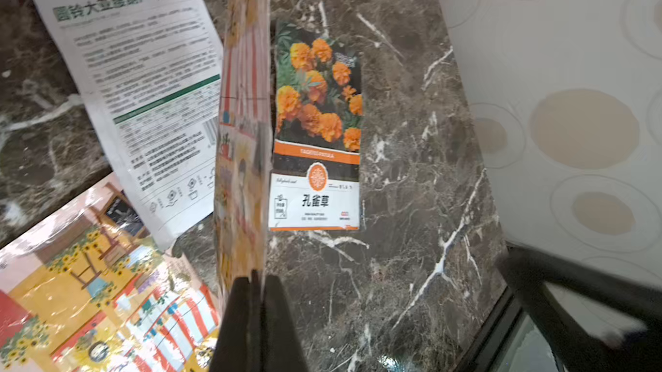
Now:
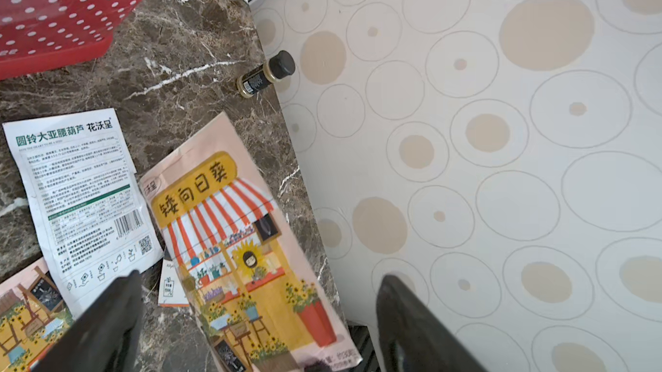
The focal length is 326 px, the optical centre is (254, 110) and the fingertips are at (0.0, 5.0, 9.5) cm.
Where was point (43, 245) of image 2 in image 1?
[111, 156]
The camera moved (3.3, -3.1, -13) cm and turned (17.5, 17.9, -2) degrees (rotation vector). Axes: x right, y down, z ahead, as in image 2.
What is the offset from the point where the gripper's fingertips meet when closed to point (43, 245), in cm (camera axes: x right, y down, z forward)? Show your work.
Same point in image 1: (111, 156)
Lens distortion: small
Without the rotation = (111, 156) rotated by (-17.5, -17.9, 2) degrees = (-68, 283)
Shift in x = -68 - 43 = -111 px
Pixels from centre = -68 - 254 = -322 px
Depth = (focal length * move right - pixels from centre * move ahead) / shift = (326 * 3.3 - (-322) * (-13)) / (-111) = (1075.8 - 4186) / (-111) = -3110.2 / (-111) = 28.0 cm
Right of the camera: about -18.2 cm
Down from the camera: about 10.9 cm
From the fingertips = (right, down, depth) - fingertips = (-18.2, 10.9, 28.0) - (0.0, 5.0, 9.5) = (-18.2, 5.9, 18.5) cm
Between the fingers? no
